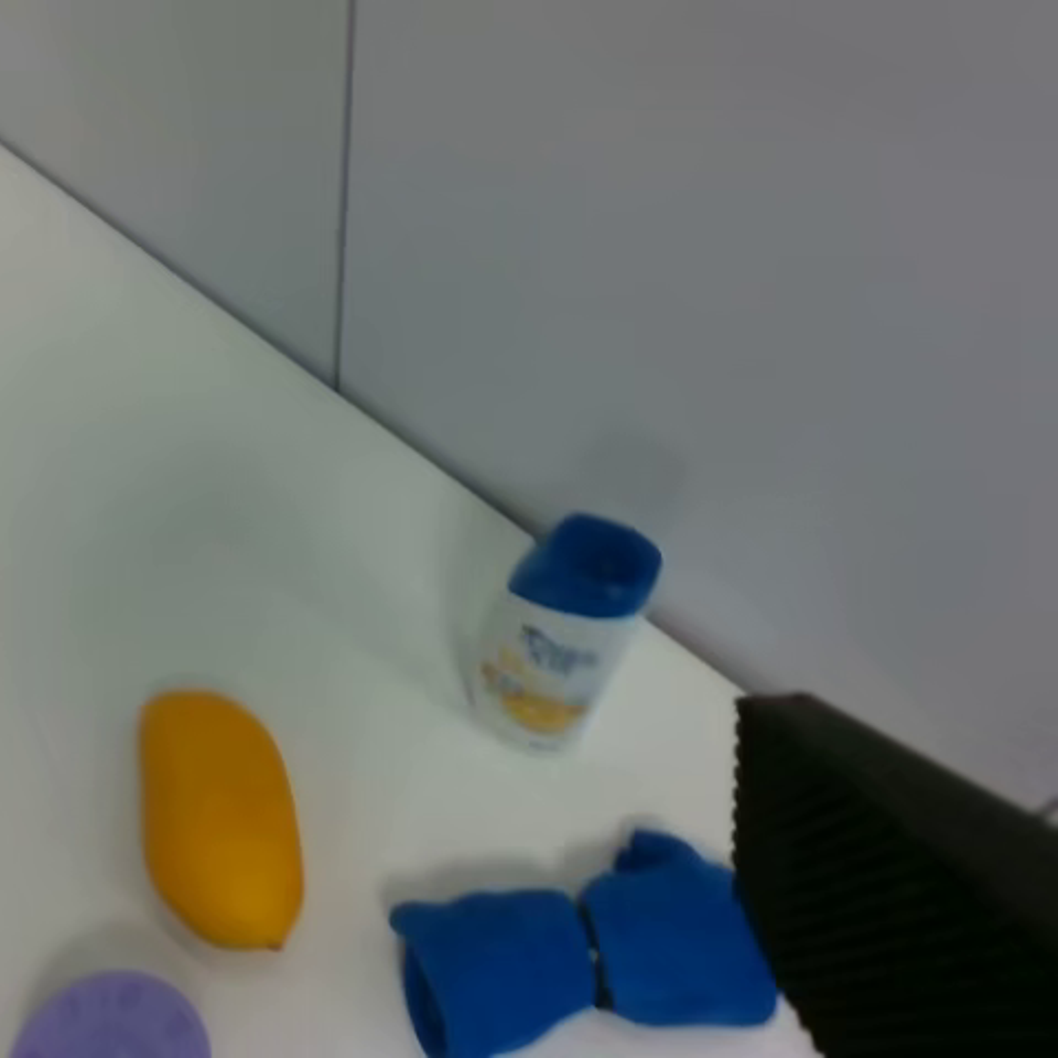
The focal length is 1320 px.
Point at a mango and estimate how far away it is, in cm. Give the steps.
Location: (217, 799)
Edge pixels: (145, 823), (294, 817)
Span in pixels = √((294 − 145)² + (823 − 817)²) = 149 px
Actual span ≈ 6.0 cm
Distance from the camera = focal length × actual span ÷ span in pixels = 1320 × 6.0 ÷ 149 = 53.2 cm
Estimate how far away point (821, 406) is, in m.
0.476
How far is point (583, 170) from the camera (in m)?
0.471
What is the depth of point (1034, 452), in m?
0.424
